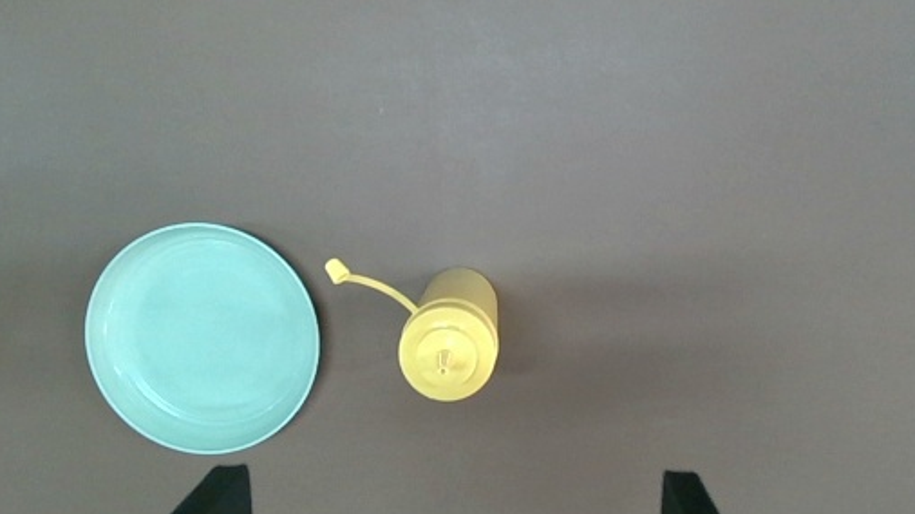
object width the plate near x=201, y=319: 0.200 m
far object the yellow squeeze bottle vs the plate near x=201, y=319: The plate
